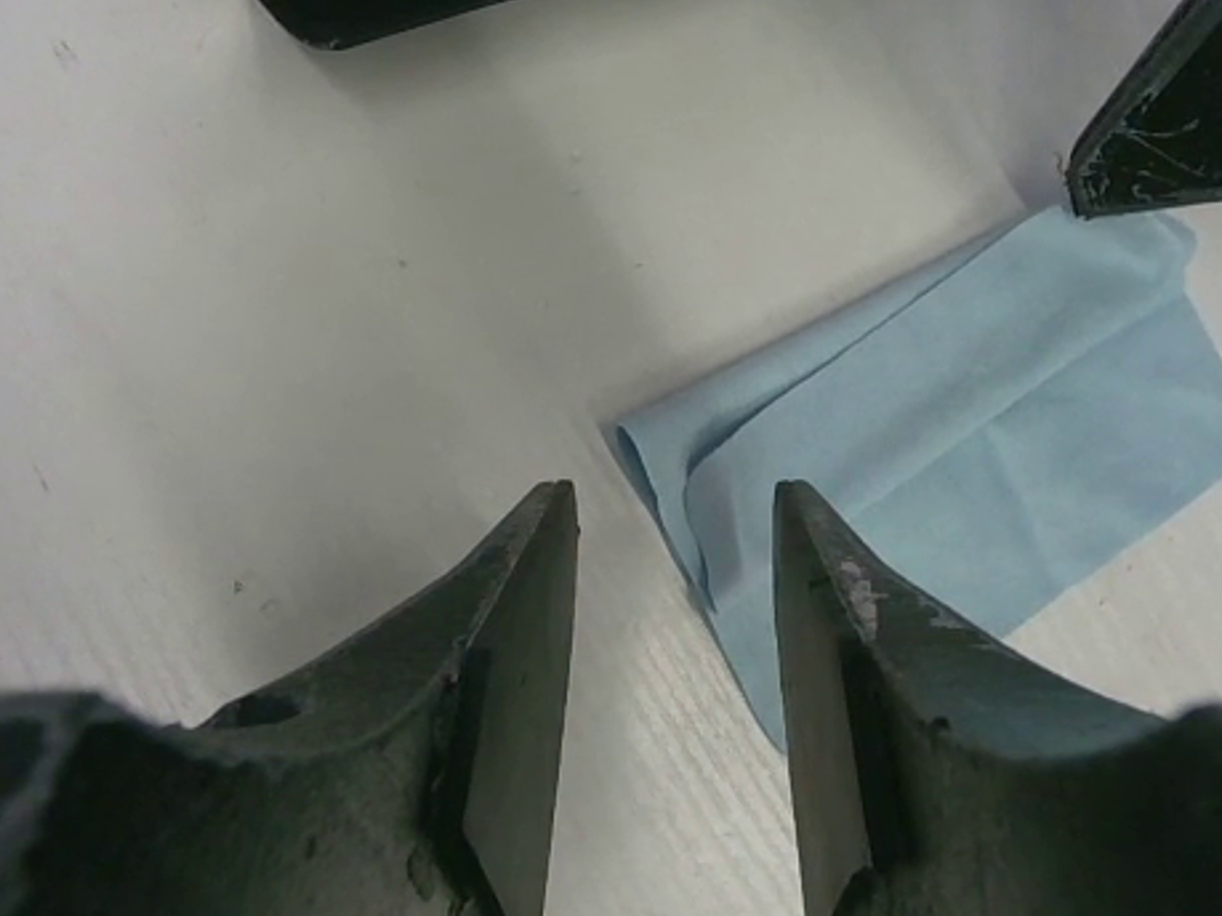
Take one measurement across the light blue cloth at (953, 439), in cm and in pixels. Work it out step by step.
Actual size ≈ 7.0 cm
Opposite edges: (878, 290), (1037, 607)
Size in the image = √((1037 − 878)² + (607 − 290)²) = 355 px
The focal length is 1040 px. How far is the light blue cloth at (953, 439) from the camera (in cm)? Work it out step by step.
Depth = focal length × actual size ÷ size in the image = 1040 × 7.0 ÷ 355 = 20.5 cm
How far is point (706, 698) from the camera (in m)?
0.179
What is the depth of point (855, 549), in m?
0.112
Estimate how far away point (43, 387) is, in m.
0.156
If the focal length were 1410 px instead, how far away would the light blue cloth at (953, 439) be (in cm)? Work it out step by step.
Depth = focal length × actual size ÷ size in the image = 1410 × 7.0 ÷ 355 = 27.8 cm
